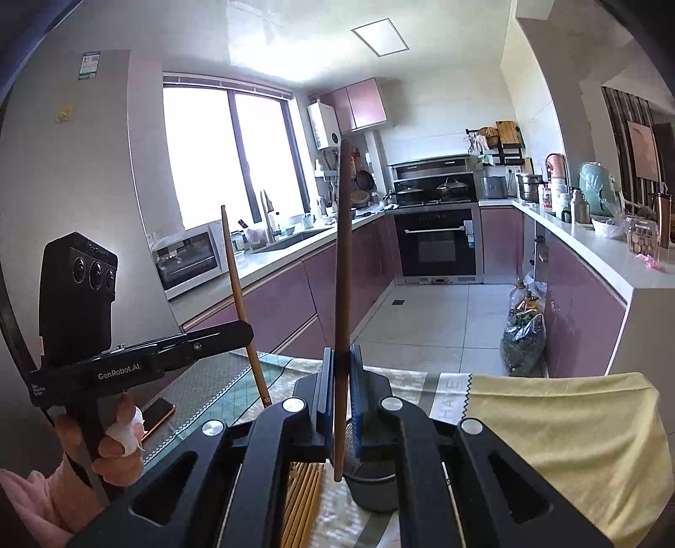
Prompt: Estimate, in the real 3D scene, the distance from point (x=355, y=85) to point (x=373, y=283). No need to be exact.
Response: Roughly 218 cm in a straight line.

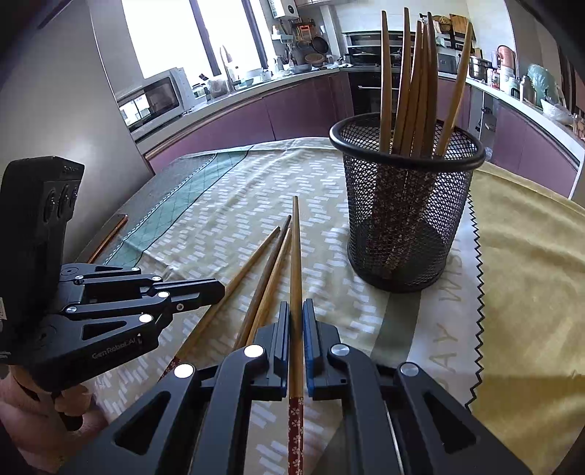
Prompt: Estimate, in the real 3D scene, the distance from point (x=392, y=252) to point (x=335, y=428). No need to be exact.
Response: Roughly 11 cm in a straight line.

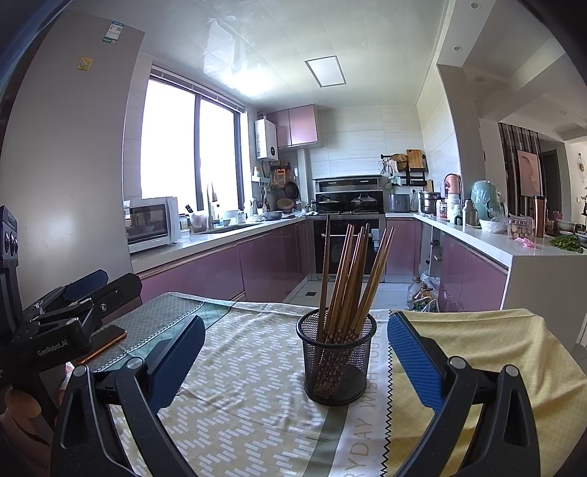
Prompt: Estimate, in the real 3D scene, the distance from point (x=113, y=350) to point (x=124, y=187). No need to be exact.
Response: Roughly 117 cm in a straight line.

